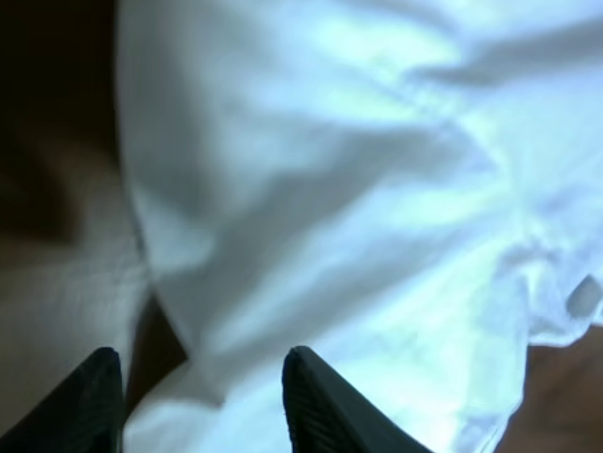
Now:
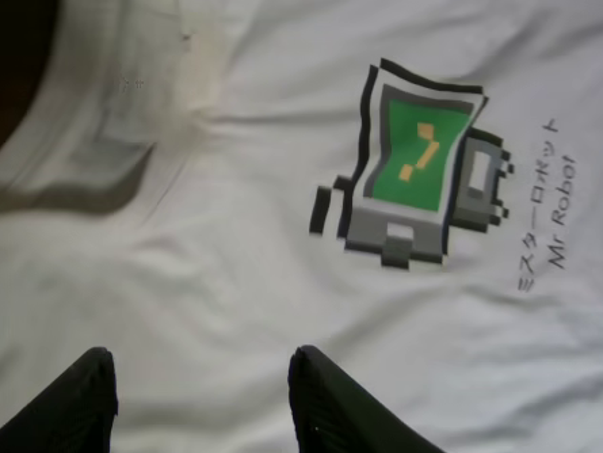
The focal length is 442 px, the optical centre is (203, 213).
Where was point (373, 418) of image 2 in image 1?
on the gripper
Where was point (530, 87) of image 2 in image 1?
out of view
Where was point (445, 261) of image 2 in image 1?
out of view
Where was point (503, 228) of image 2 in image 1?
out of view
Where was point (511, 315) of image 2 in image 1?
out of view
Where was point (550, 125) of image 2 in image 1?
out of view
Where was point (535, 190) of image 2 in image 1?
out of view
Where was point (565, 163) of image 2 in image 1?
out of view
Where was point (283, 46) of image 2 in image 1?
out of view
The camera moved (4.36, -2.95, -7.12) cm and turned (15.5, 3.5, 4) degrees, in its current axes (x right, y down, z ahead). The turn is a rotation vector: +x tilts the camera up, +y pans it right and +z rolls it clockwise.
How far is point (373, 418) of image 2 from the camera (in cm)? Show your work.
Same point in image 1: it moves with the camera, so can't triangulate
Depth ≈ 6.2 cm
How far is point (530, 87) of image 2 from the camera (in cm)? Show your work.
Same point in image 1: out of view, so can't triangulate
Depth ≈ 29.4 cm
